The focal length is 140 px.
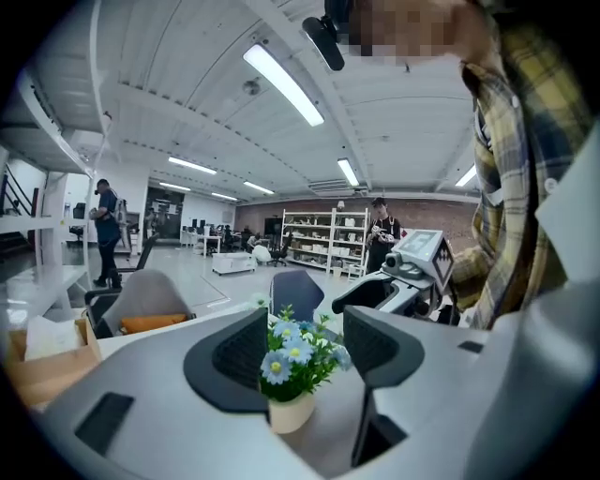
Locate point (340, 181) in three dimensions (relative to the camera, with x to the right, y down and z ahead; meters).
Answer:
(1.143, -1.785, 4.133)

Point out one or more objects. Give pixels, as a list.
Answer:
- pot (292, 411)

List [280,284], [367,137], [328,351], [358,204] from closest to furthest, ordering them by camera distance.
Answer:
[328,351] < [280,284] < [367,137] < [358,204]

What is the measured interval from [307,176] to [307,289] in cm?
395.8

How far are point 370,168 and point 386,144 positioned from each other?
0.98 m

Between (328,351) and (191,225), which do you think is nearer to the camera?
(328,351)

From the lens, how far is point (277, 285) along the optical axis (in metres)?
0.83

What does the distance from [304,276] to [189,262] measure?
3974mm

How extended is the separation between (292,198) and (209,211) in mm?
3296

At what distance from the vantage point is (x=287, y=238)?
4930 millimetres

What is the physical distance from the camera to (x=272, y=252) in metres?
4.64

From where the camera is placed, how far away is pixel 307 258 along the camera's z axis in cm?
493.2

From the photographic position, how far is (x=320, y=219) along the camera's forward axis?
15.688ft

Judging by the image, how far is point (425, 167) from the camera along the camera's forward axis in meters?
2.52

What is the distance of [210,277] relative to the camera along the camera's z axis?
2701 millimetres

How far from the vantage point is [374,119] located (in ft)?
5.52

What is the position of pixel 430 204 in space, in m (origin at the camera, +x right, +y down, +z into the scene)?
(3.828, -1.036, 3.381)

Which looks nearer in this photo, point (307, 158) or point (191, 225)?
point (307, 158)
